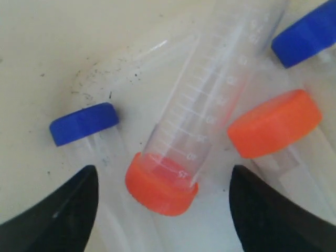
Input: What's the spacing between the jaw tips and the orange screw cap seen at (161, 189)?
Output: Roughly 0.4 in
